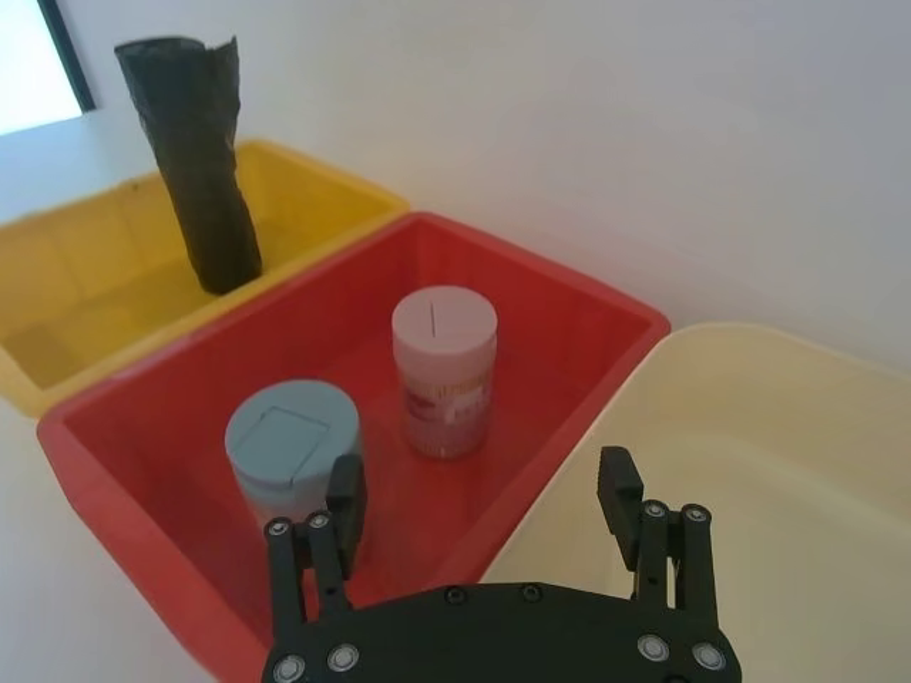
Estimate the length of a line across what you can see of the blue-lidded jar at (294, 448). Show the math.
Actual span ≈ 4.8 cm
Endpoints: (235, 472), (361, 422)
Apparent span = √((361 - 235)² + (472 - 422)²) = 136 px
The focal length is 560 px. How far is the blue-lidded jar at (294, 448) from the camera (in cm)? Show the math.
Depth = focal length × actual span / apparent span = 560 × 4.8 / 136 = 19.8 cm
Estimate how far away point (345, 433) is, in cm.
21.1
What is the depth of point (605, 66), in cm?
32.7
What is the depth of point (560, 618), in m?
0.105
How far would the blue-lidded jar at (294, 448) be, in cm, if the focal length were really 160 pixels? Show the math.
Depth = focal length × actual span / apparent span = 160 × 4.8 / 136 = 5.6 cm
